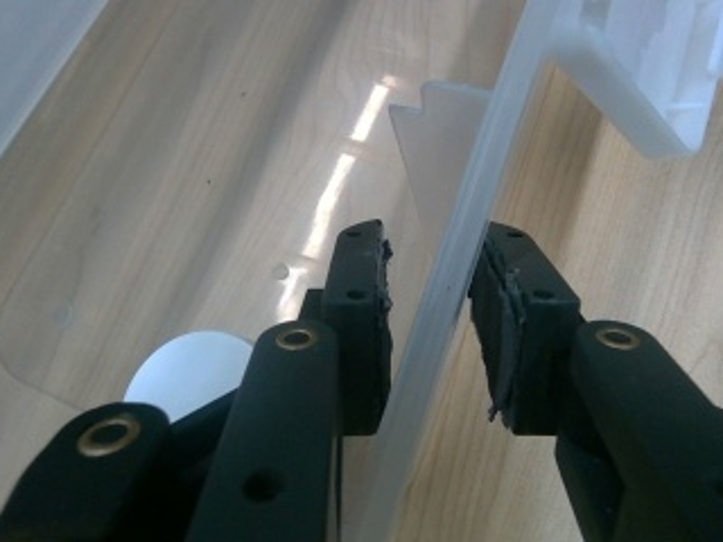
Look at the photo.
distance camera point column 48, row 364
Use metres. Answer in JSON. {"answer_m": 0.194}
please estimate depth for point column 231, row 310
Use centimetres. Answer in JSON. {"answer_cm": 18.4}
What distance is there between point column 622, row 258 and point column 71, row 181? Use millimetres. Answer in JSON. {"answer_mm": 222}
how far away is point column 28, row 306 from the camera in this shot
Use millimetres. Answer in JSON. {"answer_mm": 204}
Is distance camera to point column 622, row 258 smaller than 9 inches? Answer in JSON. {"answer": true}
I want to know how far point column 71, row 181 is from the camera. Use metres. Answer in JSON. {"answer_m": 0.218}
